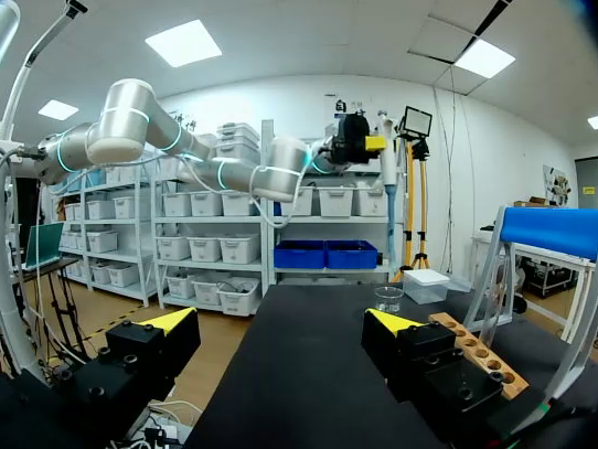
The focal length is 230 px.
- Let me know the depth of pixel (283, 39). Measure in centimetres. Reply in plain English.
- Measured from the camera, pixel (283, 39) is 168 cm away.
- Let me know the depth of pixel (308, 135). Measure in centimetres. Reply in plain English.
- Measured from the camera, pixel (308, 135) is 238 cm away.
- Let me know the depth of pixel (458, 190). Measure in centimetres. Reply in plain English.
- Measured from the camera, pixel (458, 190) is 228 cm away.
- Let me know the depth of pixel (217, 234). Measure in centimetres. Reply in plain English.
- Measured from the camera, pixel (217, 234) is 248 cm away.
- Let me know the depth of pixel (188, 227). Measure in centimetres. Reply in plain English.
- Measured from the camera, pixel (188, 227) is 252 cm away.
